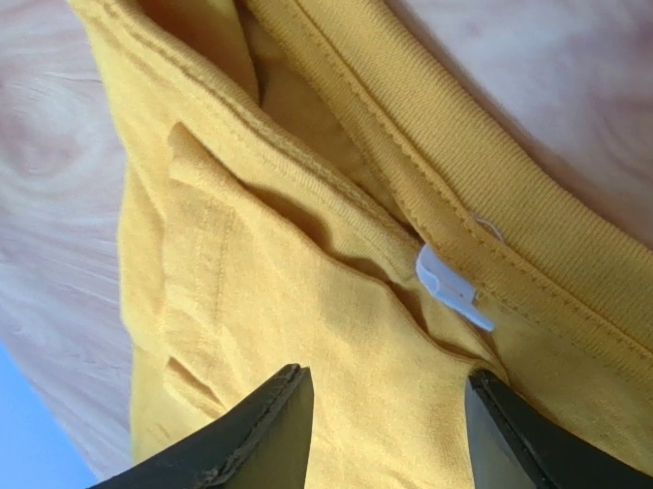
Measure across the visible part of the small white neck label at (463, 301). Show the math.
True size ≈ 2.1 cm
Edge pixels: (416, 257), (493, 328)
Size in pixels = √((493 - 416)² + (328 - 257)²) = 105 px
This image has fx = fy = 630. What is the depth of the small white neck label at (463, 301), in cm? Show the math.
Depth = focal length · true size / size in pixels = 630 · 2.1 / 105 = 12.6 cm
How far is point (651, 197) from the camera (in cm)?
9.6
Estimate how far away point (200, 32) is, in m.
0.138
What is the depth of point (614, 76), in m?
0.090
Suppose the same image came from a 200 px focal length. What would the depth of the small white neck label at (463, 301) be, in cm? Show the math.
Depth = focal length · true size / size in pixels = 200 · 2.1 / 105 = 4.0 cm
